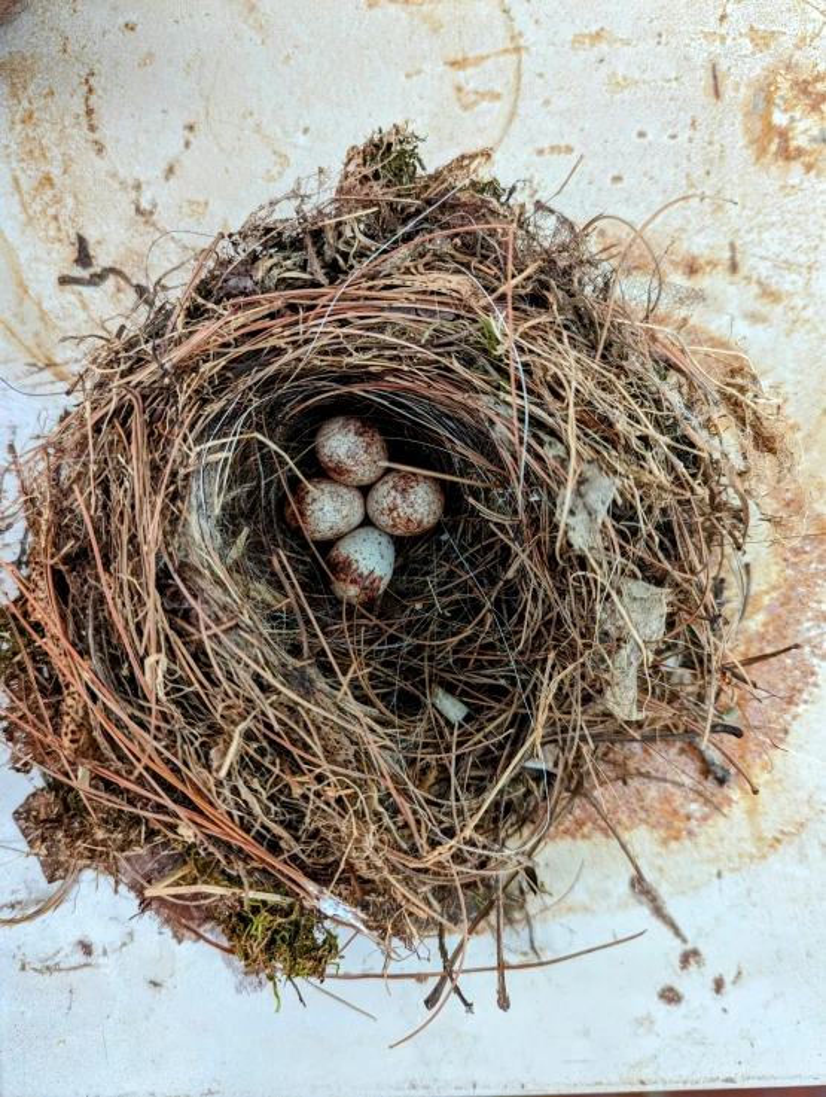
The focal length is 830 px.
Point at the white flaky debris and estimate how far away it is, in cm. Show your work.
Location: (633, 640)
Opposite edges: (619, 718), (645, 582)
Apparent size = √((645 - 619)² + (718 - 582)²) = 138 px
True size ≈ 3.3 cm
Distance from the camera = focal length · true size / apparent size = 830 · 3.3 / 138 = 19.8 cm
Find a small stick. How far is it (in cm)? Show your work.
Location: (435, 474)
Opposite edges: (381, 462), (488, 485)
Apparent size = √((488 - 381)² + (485 - 462)²) = 109 px
True size ≈ 2.9 cm
Distance from the camera = focal length · true size / apparent size = 830 · 2.9 / 109 = 22.1 cm
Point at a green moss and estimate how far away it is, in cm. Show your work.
Location: (280, 939)
Opposite edges: (218, 920), (335, 957)
Apparent size = √((335 - 218)² + (957 - 920)²) = 123 px
True size ≈ 3.0 cm
Distance from the camera = focal length · true size / apparent size = 830 · 3.0 / 123 = 20.2 cm
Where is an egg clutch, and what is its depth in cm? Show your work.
Location: (350, 506)
Opposite edges: (351, 416), (371, 600)
Apparent size = √((371 - 351)² + (600 - 416)²) = 185 px
True size ≈ 5.2 cm
Distance from the camera = focal length · true size / apparent size = 830 · 5.2 / 185 = 23.3 cm
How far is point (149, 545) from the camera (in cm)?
18.8
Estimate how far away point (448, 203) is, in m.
0.20
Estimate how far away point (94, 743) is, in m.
0.20
